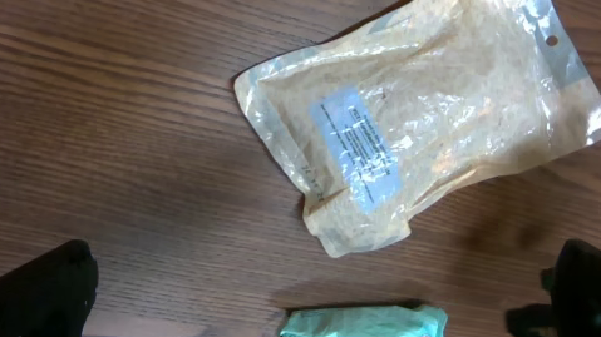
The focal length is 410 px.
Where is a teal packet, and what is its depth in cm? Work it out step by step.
Pixel: (365, 326)
Edge pixels: (285, 325), (444, 325)
Span in the image = 444 - 285 = 159 px
Actual span ≈ 11.3 cm
Distance from the camera = focal length * actual span / span in the image = 410 * 11.3 / 159 = 29.1 cm
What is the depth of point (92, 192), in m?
0.250
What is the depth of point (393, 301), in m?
0.299
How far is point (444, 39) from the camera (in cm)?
27.7
